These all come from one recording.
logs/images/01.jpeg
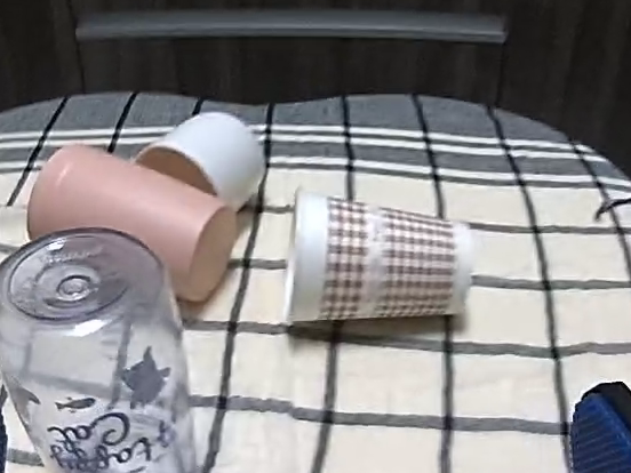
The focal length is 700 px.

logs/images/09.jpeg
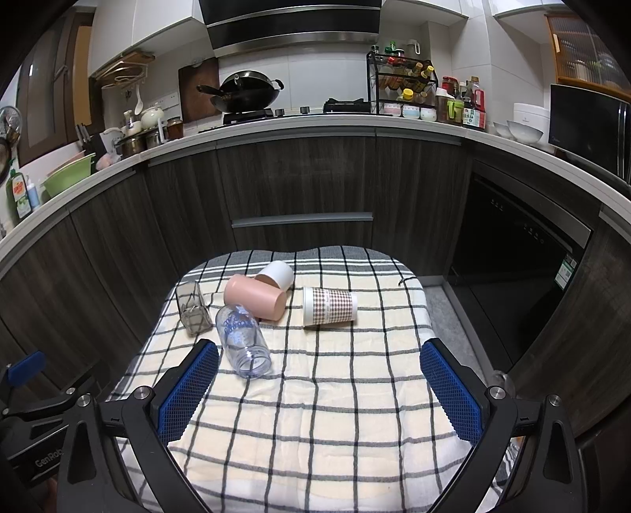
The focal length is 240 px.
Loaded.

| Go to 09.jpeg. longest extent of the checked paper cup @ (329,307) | 9 cm |
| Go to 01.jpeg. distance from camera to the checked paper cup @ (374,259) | 35 cm |
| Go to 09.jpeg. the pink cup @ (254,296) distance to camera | 43 cm |
